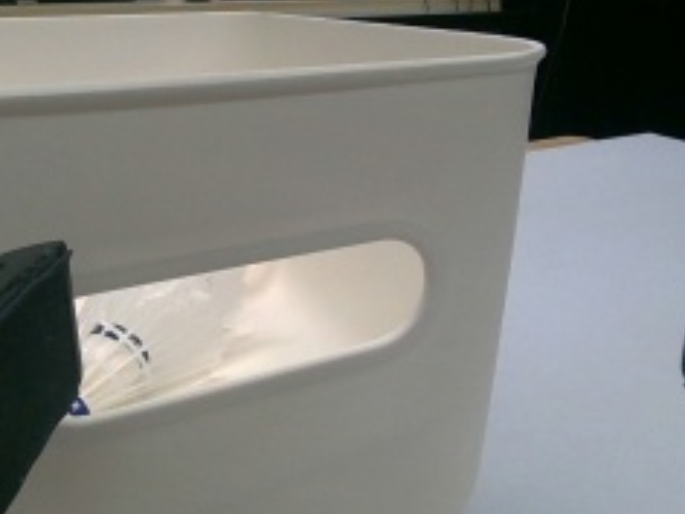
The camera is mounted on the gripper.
The distance between the lens and the surface at column 570, row 7 is 1.49 m.
The distance from the camera to the surface at column 355, row 146 is 0.13 m.
Seen from the camera, the surface at column 355, row 7 lies at a depth of 1.48 m.
